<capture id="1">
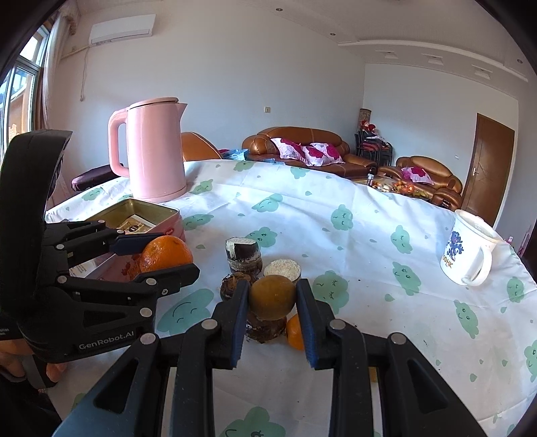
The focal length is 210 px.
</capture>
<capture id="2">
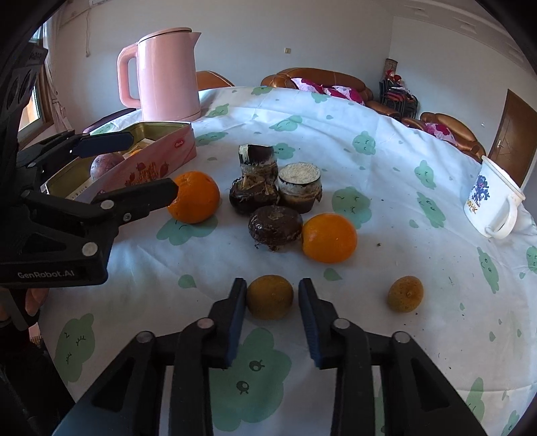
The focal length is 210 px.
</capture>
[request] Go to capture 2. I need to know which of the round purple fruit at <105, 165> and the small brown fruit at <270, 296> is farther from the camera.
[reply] The round purple fruit
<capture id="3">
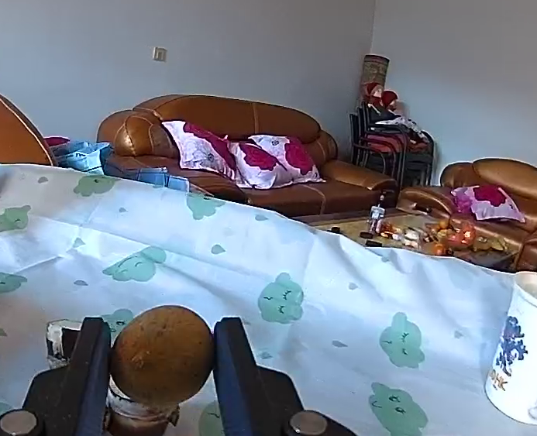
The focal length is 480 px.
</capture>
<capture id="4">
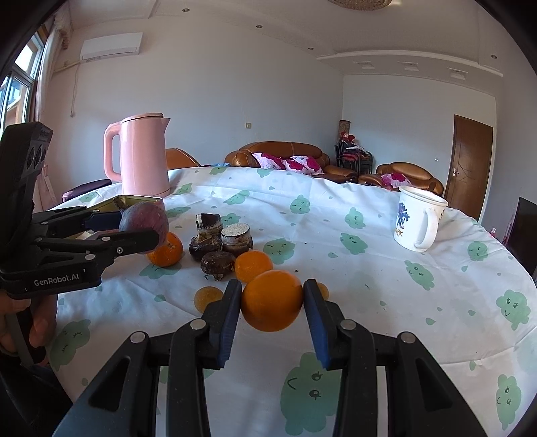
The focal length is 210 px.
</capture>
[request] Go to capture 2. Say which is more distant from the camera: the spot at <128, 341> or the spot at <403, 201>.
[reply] The spot at <403, 201>
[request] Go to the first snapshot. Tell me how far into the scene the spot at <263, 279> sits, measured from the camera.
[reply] Approx. 11.6cm
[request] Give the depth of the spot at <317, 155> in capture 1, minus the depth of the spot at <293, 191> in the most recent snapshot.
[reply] 214.0cm
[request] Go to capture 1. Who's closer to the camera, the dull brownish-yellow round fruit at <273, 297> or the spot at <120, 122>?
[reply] The dull brownish-yellow round fruit at <273, 297>
